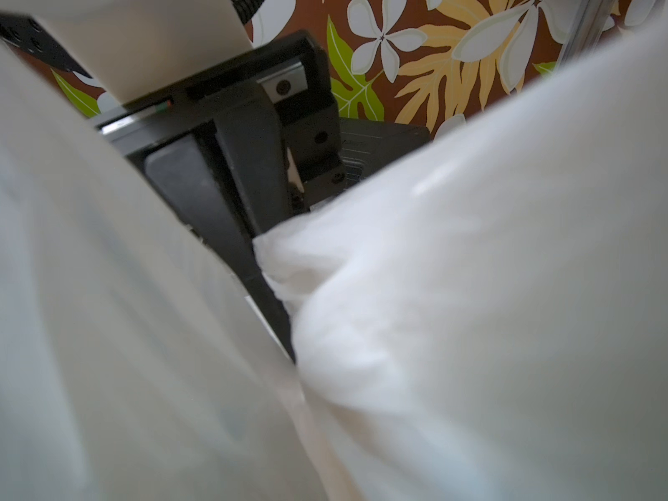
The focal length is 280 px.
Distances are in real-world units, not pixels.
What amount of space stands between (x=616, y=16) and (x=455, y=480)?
723 mm

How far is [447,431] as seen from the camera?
0.079m

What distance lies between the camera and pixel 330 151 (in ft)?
0.466

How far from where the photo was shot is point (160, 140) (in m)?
0.096

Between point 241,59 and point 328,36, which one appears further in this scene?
point 328,36

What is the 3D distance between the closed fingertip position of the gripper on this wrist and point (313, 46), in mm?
126

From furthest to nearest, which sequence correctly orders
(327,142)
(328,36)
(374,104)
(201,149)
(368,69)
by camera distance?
(374,104)
(368,69)
(328,36)
(327,142)
(201,149)

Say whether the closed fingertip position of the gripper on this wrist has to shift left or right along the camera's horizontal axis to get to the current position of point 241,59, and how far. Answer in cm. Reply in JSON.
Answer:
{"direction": "left", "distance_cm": 3.7}

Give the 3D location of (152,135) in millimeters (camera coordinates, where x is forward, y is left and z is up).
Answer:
(97, 62, 37)

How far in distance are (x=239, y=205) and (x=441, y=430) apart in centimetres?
9.1

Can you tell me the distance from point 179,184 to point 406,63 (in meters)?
0.581

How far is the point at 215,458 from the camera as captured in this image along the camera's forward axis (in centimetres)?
7.0

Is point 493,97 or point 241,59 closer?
point 241,59

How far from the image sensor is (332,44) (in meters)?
0.513

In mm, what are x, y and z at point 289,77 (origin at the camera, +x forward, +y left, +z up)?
(112, 18, 64)

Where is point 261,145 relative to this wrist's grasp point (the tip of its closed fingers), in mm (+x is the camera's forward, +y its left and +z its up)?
(1, 27, 84)

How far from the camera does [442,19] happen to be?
0.495 meters

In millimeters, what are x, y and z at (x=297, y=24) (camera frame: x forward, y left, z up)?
(489, 64, 366)

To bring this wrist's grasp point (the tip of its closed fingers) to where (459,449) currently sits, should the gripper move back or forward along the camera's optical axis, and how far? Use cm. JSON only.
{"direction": "back", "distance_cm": 2.5}

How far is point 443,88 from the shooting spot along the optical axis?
1.892 ft

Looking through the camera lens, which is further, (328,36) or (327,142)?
(328,36)

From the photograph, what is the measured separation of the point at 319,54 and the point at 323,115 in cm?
2.2

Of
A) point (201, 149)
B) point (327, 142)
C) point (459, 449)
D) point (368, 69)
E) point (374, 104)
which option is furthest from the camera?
point (374, 104)

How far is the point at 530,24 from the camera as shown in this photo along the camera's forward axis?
507 mm

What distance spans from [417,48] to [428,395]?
23.94 inches

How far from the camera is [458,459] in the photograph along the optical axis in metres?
0.071

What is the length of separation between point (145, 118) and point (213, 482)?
10.7cm
